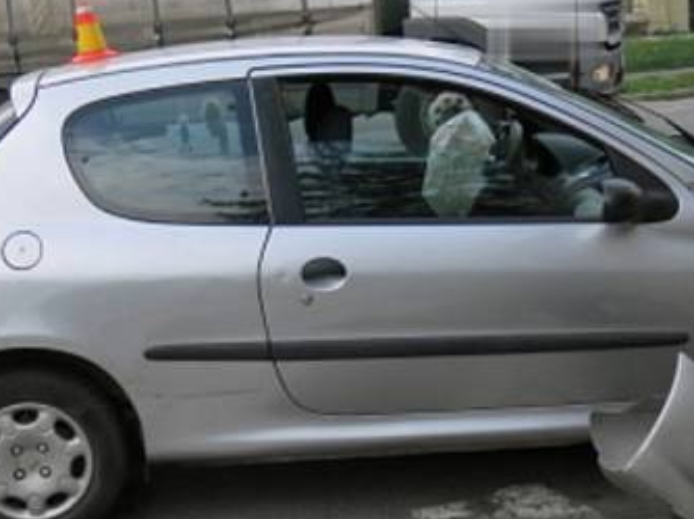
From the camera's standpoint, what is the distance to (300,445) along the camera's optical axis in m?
4.68

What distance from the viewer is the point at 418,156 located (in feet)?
15.5

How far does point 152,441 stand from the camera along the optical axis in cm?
469

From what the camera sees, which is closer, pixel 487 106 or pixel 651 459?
pixel 651 459

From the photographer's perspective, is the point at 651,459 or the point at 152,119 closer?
the point at 651,459

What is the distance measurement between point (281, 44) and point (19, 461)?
5.58 feet

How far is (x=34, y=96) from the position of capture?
4846 millimetres

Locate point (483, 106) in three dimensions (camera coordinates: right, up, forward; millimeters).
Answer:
(464, 521, 4757)

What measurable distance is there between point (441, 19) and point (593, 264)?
769 centimetres

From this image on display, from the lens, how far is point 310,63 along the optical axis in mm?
4772

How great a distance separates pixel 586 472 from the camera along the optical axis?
5.15 metres

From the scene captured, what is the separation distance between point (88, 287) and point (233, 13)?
7.96 meters

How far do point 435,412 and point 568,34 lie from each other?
7.88m

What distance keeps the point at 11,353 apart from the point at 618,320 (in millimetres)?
2023

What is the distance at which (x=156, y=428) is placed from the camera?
15.3 feet

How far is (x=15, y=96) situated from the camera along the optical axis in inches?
194

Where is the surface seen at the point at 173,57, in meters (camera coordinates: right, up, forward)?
(-0.61, 0.71, 4.91)

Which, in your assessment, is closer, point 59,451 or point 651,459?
point 651,459

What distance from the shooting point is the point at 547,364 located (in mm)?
4660

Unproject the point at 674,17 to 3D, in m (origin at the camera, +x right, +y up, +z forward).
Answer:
(10.29, 7.61, 43.90)

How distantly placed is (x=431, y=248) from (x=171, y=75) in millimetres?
1078
